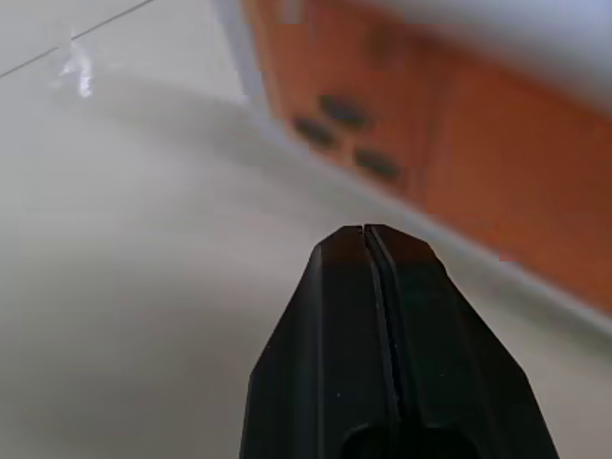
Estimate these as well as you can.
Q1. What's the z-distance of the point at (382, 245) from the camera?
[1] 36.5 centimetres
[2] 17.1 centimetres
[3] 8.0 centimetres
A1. [3] 8.0 centimetres

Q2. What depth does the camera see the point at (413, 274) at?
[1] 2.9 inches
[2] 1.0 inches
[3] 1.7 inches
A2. [1] 2.9 inches

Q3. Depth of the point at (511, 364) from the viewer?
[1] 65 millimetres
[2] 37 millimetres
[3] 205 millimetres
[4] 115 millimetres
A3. [1] 65 millimetres

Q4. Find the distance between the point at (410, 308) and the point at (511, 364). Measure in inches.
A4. 0.5 inches

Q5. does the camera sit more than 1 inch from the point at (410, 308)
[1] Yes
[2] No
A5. [1] Yes

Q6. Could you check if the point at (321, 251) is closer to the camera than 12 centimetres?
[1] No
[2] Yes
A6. [2] Yes

